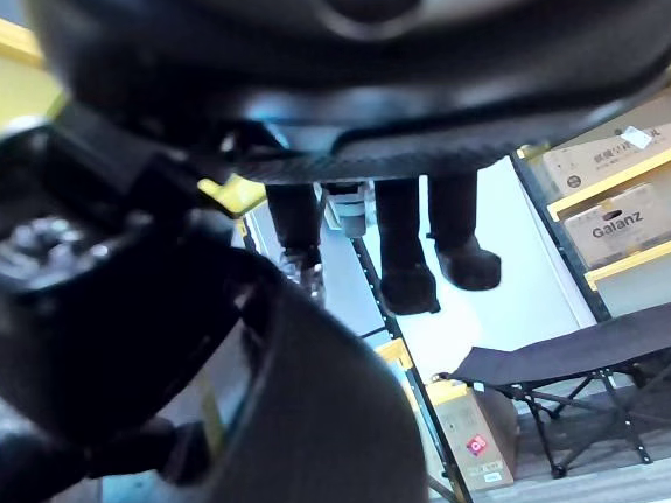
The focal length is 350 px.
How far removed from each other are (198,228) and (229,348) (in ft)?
0.074

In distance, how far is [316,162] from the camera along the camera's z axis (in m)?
0.067

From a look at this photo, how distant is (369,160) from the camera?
0.066m

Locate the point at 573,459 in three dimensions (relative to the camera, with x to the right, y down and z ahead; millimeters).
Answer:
(954, 833, 1385)

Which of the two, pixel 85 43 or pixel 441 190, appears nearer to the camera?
pixel 85 43

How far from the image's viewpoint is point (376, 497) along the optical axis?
6.5cm

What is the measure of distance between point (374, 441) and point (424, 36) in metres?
0.069

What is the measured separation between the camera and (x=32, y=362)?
5.2cm

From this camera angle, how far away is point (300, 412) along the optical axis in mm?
61

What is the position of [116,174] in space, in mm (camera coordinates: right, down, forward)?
(-33, -12, 54)

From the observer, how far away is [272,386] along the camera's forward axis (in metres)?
0.058

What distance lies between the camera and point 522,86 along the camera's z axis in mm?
49

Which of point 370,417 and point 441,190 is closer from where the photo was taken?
point 370,417

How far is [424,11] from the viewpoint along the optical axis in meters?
0.043

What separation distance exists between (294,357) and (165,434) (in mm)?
25

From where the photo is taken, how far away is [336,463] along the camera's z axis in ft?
0.208

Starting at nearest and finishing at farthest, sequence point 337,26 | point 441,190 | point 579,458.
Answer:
point 337,26
point 441,190
point 579,458

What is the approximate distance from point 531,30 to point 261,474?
0.241 ft

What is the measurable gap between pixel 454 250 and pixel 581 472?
169.2 centimetres

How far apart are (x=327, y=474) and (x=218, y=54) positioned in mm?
69

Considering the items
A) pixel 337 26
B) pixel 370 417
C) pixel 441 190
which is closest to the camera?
pixel 337 26

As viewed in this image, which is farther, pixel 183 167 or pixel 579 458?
pixel 579 458

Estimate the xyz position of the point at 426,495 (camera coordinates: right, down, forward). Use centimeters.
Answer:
(1.9, 5.2, 7.4)
